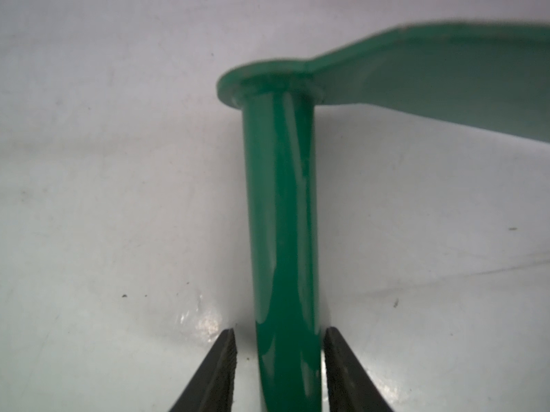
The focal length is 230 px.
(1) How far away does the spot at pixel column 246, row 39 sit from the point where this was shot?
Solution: around 8.1cm
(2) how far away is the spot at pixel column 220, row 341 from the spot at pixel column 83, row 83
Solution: around 10.1cm
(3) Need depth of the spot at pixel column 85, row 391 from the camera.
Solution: around 9.7cm
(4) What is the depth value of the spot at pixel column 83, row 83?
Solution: around 8.2cm
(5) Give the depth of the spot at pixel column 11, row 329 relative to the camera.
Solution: around 9.2cm
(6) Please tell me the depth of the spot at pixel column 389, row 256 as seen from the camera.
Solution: around 9.2cm
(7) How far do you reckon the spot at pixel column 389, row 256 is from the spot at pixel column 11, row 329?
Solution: around 15.6cm
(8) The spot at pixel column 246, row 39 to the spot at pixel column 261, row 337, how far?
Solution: around 9.5cm
